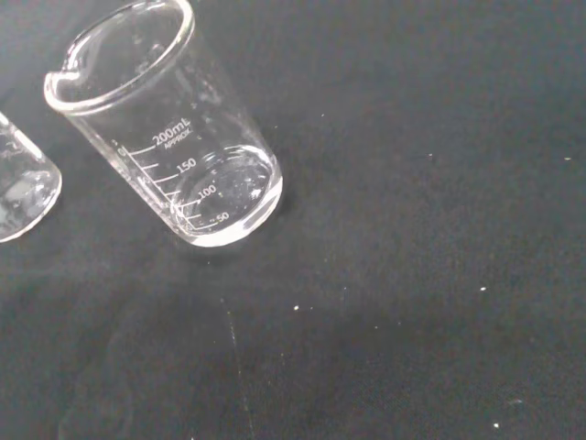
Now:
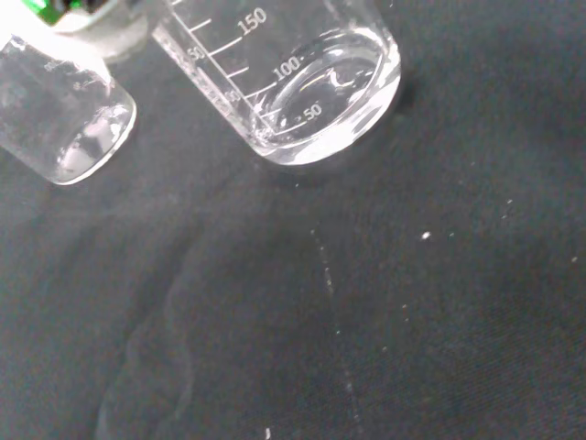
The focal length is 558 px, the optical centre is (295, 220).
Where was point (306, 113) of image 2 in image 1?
[217, 216]
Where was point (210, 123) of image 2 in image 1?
[133, 201]
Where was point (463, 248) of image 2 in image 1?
[318, 317]
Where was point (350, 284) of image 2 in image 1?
[247, 339]
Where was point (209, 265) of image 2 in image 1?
[141, 322]
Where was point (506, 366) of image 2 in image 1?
[338, 391]
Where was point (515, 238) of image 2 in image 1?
[347, 313]
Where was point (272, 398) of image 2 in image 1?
[194, 418]
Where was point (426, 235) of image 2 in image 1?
[296, 307]
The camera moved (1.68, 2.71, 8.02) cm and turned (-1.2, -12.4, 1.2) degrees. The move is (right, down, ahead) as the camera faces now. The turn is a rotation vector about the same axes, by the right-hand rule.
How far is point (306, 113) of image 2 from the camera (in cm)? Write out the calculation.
Match in image 1: (217, 216)
Lens distortion: small
With the camera's turn undone = (217, 216) rotated by (1.2, 12.4, -1.2) degrees = (338, 205)
Parallax in y = 205 - 113 = 92 px
Pixels from centre = 205 - 220 = -15 px
Depth = (focal length * move down - pixels from centre * move ahead) / parallax = (558 * 2.71 - (-15) * 8.02) / 92 = (1512.18 - (-120.3)) / 92 = 1632.48 / 92 = 17.7 cm
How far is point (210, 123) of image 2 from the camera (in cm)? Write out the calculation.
Match in image 1: (133, 201)
Lens distortion: small
With the camera's turn undone = (133, 201) rotated by (1.2, 12.4, -1.2) degrees = (257, 192)
Parallax in y = 192 - 123 = 69 px
Pixels from centre = 192 - 220 = -28 px
Depth = (focal length * move down - pixels from centre * move ahead) / parallax = (558 * 2.71 - (-28) * 8.02) / 69 = (1512.18 - (-224.56)) / 69 = 1736.74 / 69 = 25.2 cm
